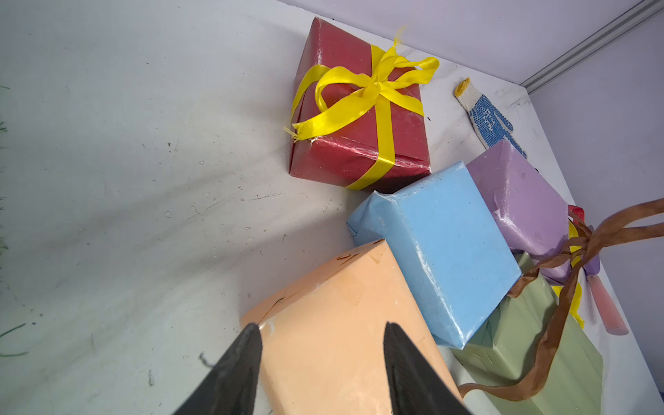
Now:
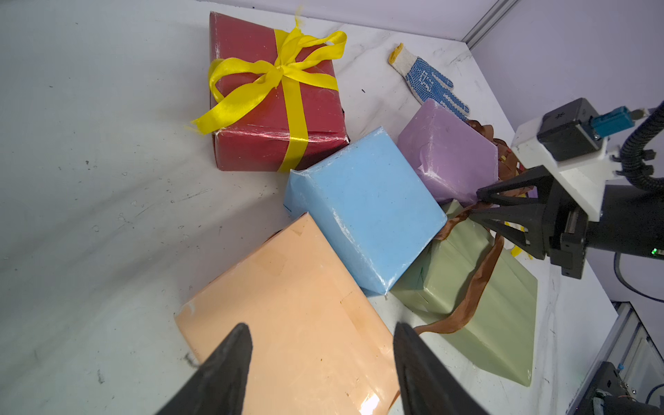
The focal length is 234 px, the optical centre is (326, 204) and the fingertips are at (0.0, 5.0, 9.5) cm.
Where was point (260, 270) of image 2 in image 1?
[339, 296]
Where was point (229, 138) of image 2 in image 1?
[321, 147]
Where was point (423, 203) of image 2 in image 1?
[499, 251]
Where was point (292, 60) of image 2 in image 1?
[386, 78]
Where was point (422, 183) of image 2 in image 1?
[498, 228]
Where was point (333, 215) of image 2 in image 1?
[415, 249]
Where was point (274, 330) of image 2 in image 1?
[347, 367]
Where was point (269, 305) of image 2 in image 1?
[344, 338]
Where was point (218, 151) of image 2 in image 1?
[299, 157]
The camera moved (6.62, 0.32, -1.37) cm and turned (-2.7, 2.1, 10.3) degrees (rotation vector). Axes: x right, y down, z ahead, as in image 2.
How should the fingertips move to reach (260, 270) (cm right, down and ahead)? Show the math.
In image 1: (339, 296)
Lens distortion: small
With the camera's turn undone = (339, 296) rotated by (2.7, -2.1, -10.3) degrees = (345, 280)
Shift in x = 345 − 260 = 85 px
Pixels from centre = 345 − 326 = 19 px
Depth = (focal length × move right − pixels from centre × move ahead) ÷ shift = (234 × 6.62 − 19 × (-1.37)) ÷ 85 = (1549.08 − (-26.03)) ÷ 85 = 1575.11 ÷ 85 = 18.5 cm
Right of the camera ≈ -5.2 cm
Down from the camera ≈ 4.9 cm
From the fingertips = (right, down, depth) − fingertips = (-5.2, 4.9, 18.5) − (0.0, 5.0, 9.5) = (-5.2, -0.1, 9.0) cm
Would the fingertips close on that exact spot? no
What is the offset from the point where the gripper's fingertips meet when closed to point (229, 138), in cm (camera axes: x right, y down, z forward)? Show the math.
In image 1: (321, 147)
Lens distortion: small
With the camera's turn undone = (321, 147) rotated by (2.7, -2.1, -10.3) degrees = (301, 138)
Shift in x = 301 − 229 = 72 px
Pixels from centre = 301 − 326 = -25 px
Depth = (focal length × move right − pixels from centre × move ahead) ÷ shift = (234 × 6.62 − (-25) × (-1.37)) ÷ 72 = (1549.08 − 34.25) ÷ 72 = 1514.83 ÷ 72 = 21.0 cm
Right of the camera ≈ -8.8 cm
Down from the camera ≈ -5.6 cm
From the fingertips = (right, down, depth) − fingertips = (-8.8, -5.6, 21.0) − (0.0, 5.0, 9.5) = (-8.8, -10.6, 11.5) cm
Would the fingertips close on that exact spot? no
